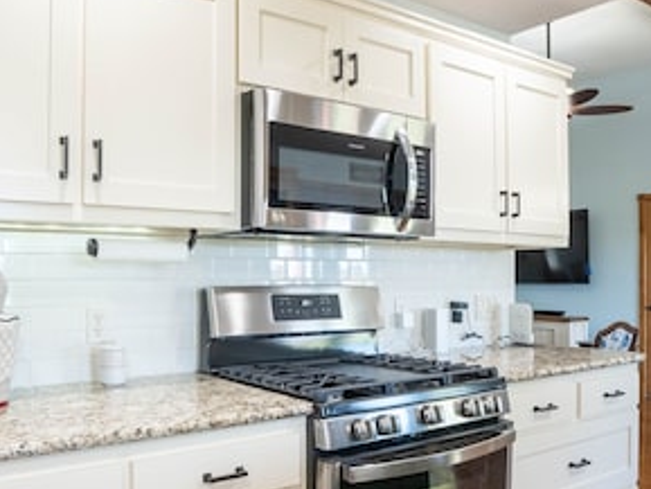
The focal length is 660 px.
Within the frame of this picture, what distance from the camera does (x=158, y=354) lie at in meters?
2.09

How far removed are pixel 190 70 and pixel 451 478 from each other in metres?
1.42

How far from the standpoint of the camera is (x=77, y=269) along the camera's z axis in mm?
1943

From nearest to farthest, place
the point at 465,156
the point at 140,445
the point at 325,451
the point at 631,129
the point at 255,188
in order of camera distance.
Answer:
the point at 140,445, the point at 325,451, the point at 255,188, the point at 465,156, the point at 631,129

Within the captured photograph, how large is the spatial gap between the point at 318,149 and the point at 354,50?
421 mm

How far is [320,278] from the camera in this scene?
8.42ft

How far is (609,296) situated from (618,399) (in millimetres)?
4744

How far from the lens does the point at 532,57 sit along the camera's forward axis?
3.02 m

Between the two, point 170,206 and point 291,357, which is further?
point 291,357

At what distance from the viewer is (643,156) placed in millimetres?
6960

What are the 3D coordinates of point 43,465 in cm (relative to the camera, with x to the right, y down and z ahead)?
(-58, 45, 125)

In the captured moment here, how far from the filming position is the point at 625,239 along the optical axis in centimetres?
708

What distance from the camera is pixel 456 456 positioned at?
1904 millimetres

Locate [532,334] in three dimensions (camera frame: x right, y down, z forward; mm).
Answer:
(1000, 455, 3363)

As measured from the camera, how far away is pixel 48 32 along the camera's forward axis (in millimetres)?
1661

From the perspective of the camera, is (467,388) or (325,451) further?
(467,388)

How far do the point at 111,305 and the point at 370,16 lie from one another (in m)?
1.34

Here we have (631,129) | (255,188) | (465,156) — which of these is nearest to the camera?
(255,188)

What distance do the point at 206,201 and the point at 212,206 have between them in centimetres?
3

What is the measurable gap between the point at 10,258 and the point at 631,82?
6.69m

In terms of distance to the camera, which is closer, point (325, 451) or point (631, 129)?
point (325, 451)

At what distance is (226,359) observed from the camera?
2143 mm

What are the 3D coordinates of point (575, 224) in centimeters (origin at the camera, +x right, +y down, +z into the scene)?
(257, -19, 730)
